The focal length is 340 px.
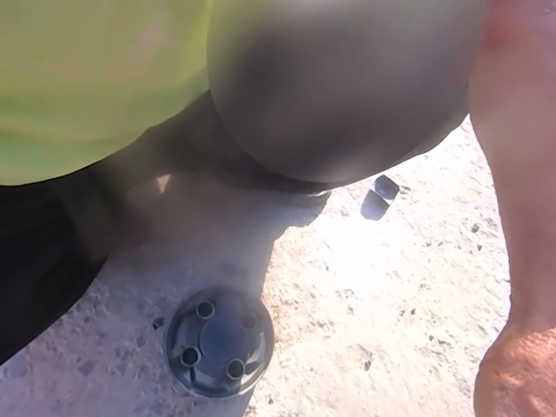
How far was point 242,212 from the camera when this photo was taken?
0.636 meters

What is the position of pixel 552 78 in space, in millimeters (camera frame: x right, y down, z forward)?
(161, -76, 207)

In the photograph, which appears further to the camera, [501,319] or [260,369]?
[501,319]

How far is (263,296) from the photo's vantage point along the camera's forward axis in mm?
581

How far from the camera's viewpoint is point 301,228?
63.6cm

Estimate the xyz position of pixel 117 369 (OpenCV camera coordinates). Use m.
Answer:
(-0.248, 0.249, 0.516)

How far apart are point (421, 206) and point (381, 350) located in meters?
0.282

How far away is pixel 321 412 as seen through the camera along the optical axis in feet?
1.707

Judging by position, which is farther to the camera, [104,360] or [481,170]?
[481,170]

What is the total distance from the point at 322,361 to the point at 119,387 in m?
0.318

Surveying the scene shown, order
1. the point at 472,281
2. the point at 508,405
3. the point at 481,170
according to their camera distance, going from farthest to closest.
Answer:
1. the point at 481,170
2. the point at 472,281
3. the point at 508,405

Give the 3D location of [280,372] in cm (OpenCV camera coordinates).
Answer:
(0.4, 25.8, 53.6)

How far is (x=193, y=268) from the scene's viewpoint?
1.867 feet

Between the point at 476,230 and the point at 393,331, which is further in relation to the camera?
the point at 476,230

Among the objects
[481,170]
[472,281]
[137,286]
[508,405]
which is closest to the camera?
[508,405]

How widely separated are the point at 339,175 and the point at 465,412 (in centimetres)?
43.4

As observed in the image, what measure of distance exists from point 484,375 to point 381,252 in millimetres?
450

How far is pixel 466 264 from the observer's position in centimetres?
63.9

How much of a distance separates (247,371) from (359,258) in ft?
0.896

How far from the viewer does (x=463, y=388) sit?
555 mm

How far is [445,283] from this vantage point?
0.621 m

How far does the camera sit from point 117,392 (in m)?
0.507

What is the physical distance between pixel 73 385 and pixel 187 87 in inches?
19.07
